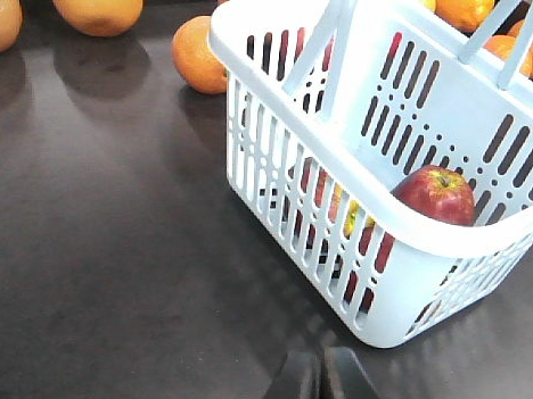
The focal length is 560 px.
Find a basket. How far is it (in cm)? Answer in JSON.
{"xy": [352, 93], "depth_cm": 56.6}
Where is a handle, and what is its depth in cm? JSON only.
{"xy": [469, 48], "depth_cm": 45.7}
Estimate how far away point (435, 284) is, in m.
0.367
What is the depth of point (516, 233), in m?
0.328
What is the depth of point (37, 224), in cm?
46.6
